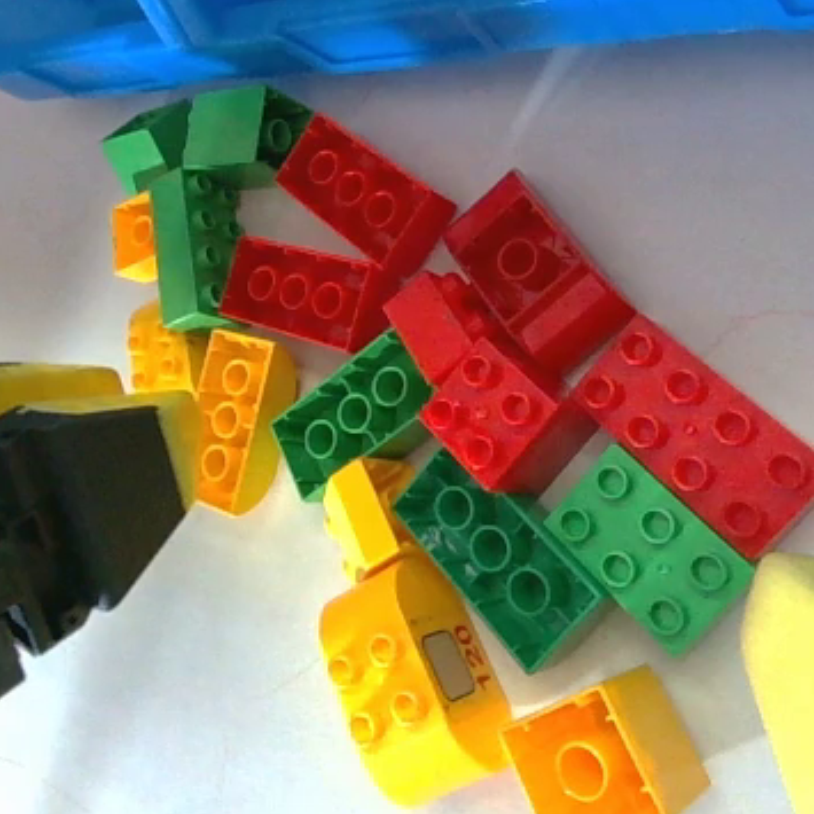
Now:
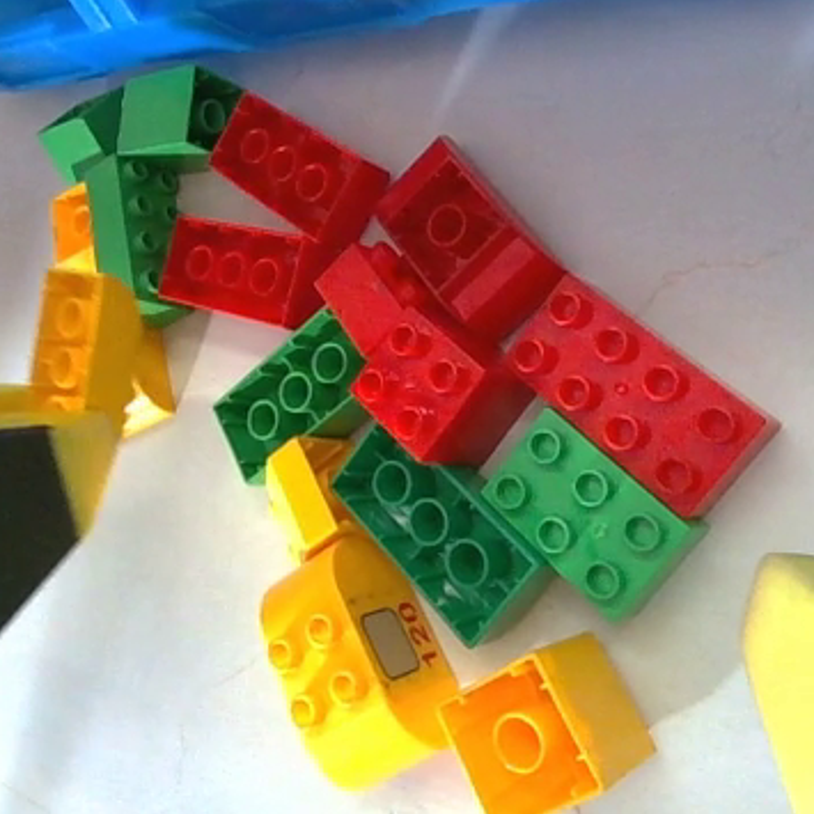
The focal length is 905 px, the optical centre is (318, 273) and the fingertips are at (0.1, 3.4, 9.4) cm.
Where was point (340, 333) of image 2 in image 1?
[402, 358]
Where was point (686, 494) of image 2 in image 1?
[753, 536]
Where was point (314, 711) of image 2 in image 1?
[373, 729]
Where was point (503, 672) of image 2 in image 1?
[568, 702]
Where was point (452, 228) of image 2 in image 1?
[523, 261]
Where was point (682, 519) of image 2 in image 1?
[747, 560]
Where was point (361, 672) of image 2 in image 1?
[422, 693]
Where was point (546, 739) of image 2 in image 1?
[610, 769]
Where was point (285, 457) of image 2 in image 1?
[347, 477]
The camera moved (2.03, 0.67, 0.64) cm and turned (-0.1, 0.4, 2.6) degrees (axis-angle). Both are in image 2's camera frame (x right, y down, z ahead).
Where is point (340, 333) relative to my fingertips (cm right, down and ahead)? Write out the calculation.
In image 1: (402, 358)
Lens distortion: small
With the camera's turn undone = (402, 358) rotated by (0.1, -0.4, -2.6) degrees = (399, 353)
Disparity in x = 399 - 340 = 59 px
Pixels from centre = 399 - 318 = 81 px
Depth = (focal length * move right - pixels from centre * move ahead) / disparity = (905 * 2.03 - 81 * 0.64) / 59 = (1837.15 - 51.84) / 59 = 1785.31 / 59 = 30.3 cm
Right of the camera = (x - centre x) * depth / focal length = (340 - 318) * 30.3 / 905 = 0.7 cm
Down from the camera = (y - centre y) * depth / focal length = (333 - 273) * 30.3 / 905 = 2.0 cm
Offset = (right, down, depth) - fingertips = (0.7, 2.0, 30.3) - (0.1, 3.4, 9.4) = (0.6, -1.4, 20.9) cm
Would the fingertips close on that exact spot? no
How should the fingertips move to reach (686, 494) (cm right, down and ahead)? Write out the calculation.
In image 1: (753, 536)
Lens distortion: small
With the camera's turn undone = (753, 536) rotated by (0.1, -0.4, -2.6) degrees = (756, 514)
Disparity in x = 756 - 686 = 70 px
Pixels from centre = 756 - 318 = 438 px
Depth = (focal length * move right - pixels from centre * move ahead) / disparity = (905 * 2.03 - 438 * 0.64) / 70 = (1837.15 - 280.32) / 70 = 1556.83 / 70 = 22.2 cm
Right of the camera = (x - centre x) * depth / focal length = (686 - 318) * 22.2 / 905 = 9.0 cm
Down from the camera = (y - centre y) * depth / focal length = (494 - 273) * 22.2 / 905 = 5.4 cm
Offset = (right, down, depth) - fingertips = (9.0, 5.4, 22.2) - (0.1, 3.4, 9.4) = (8.9, 2.0, 12.8) cm
Would the fingertips close on that exact spot? no
